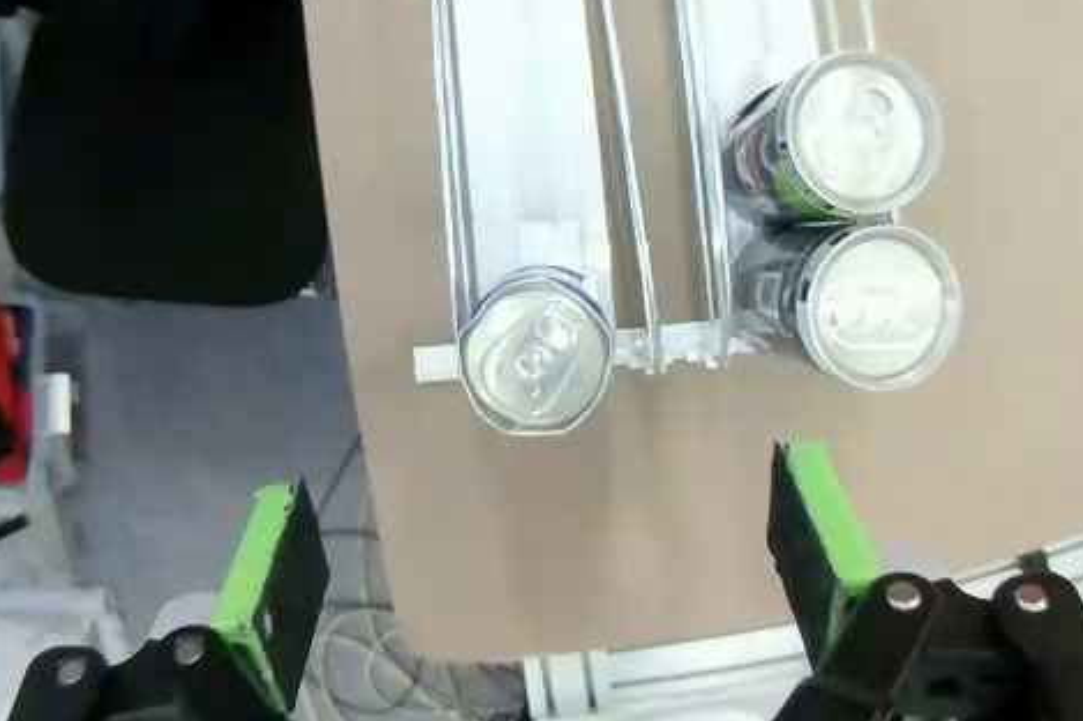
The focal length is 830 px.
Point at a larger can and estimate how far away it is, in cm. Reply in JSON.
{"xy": [539, 336], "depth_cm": 26.8}
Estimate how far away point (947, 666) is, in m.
0.084
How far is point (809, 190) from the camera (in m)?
0.263
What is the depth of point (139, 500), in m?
1.371
